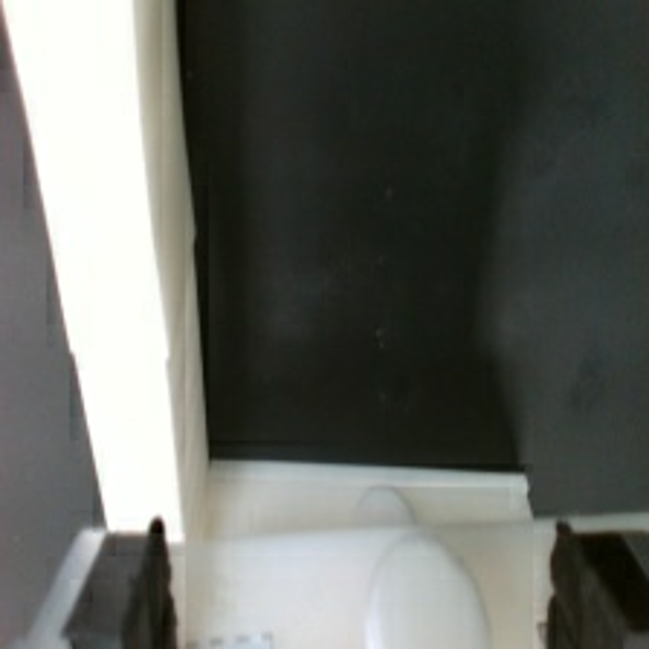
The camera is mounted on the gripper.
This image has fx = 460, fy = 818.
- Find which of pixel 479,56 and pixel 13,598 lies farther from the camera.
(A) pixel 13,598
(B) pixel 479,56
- (A) pixel 13,598
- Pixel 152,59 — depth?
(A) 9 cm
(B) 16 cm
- (A) 9 cm
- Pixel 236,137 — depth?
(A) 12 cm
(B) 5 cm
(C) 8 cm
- (A) 12 cm
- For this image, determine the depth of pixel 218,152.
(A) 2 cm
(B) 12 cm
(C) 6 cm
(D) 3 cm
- (B) 12 cm
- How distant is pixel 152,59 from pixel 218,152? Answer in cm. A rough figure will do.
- 3 cm
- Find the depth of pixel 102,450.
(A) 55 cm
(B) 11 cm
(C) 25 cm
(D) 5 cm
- (B) 11 cm
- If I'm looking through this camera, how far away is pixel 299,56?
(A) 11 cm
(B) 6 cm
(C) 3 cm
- (A) 11 cm
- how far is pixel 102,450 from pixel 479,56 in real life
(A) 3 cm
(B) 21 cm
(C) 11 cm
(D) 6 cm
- (C) 11 cm
